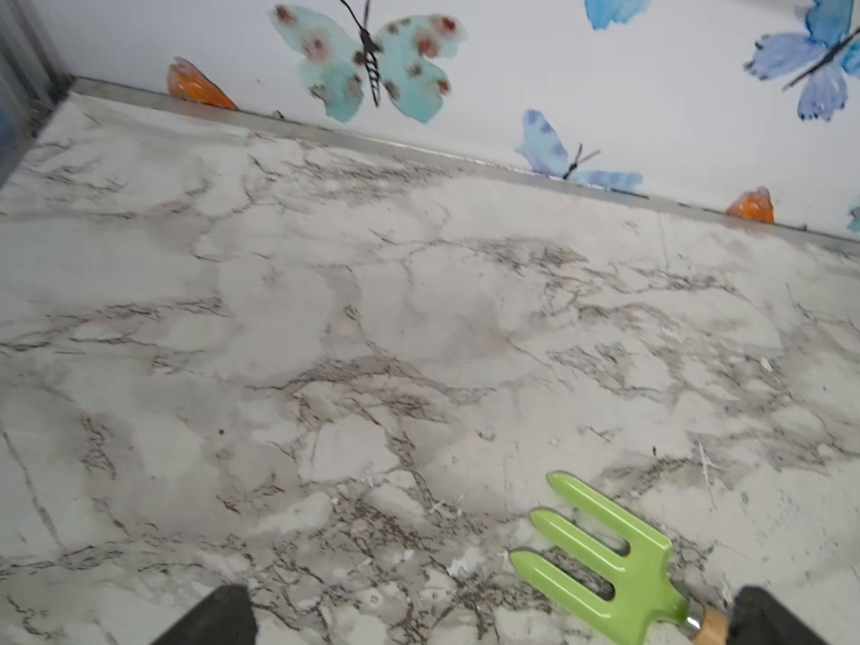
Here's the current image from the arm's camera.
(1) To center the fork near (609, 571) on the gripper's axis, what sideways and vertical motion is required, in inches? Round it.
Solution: 3 in right, then 7 in down
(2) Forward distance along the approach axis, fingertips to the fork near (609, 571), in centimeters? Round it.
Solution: 14 cm
